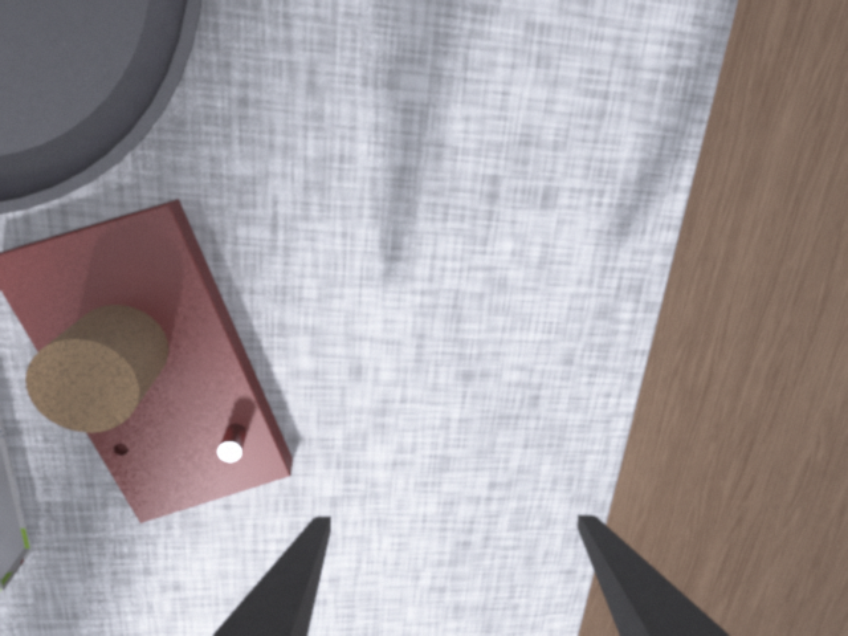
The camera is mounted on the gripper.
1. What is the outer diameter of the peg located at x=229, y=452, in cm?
0.8
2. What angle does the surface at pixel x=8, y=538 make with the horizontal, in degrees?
90
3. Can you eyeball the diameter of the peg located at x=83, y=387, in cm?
3.2
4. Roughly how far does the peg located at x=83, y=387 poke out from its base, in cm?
3.1
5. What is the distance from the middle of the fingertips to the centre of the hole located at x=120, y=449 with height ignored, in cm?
11.8
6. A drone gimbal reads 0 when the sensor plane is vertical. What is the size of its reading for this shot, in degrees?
68
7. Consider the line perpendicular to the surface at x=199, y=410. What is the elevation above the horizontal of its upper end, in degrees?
90
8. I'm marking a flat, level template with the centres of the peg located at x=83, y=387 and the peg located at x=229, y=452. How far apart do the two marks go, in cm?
5.2
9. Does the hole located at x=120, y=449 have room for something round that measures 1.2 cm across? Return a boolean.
false
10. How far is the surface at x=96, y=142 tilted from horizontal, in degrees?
29
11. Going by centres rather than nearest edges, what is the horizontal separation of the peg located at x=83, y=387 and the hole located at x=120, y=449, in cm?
4.3
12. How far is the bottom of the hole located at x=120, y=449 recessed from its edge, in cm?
0.4
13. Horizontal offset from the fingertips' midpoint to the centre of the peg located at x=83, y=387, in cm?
11.7
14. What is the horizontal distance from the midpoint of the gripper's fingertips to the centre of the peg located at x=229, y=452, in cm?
7.5
